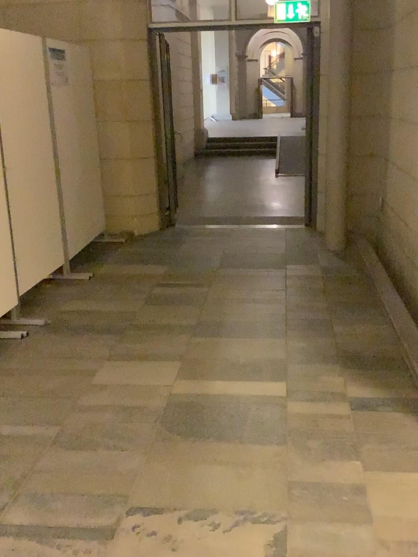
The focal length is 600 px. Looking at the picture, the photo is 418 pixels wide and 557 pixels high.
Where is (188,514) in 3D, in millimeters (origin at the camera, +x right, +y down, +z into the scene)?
(-72, 855, 2252)

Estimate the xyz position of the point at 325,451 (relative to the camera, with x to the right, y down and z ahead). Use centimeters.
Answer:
(49, 73, 259)

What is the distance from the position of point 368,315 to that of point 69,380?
6.63 feet

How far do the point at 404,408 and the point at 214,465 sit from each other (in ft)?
3.27

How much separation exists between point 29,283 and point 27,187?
0.70 m

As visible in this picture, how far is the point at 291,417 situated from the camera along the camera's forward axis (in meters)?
2.87

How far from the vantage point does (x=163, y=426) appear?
284 cm

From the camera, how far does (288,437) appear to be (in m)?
2.71

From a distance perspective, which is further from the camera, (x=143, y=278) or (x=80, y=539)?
(x=143, y=278)

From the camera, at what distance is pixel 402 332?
12.2 ft

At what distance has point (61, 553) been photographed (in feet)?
6.86

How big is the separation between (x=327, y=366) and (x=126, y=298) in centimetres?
176

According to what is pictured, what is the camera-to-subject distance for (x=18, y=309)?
4.30 m

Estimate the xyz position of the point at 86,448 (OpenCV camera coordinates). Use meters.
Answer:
(-0.53, 0.73, 2.68)

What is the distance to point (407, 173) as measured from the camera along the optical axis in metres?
4.55

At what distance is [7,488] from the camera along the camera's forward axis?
2438 millimetres

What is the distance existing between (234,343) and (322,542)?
171 cm

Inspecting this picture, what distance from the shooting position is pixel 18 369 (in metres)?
3.46

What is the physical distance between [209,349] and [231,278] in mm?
1330
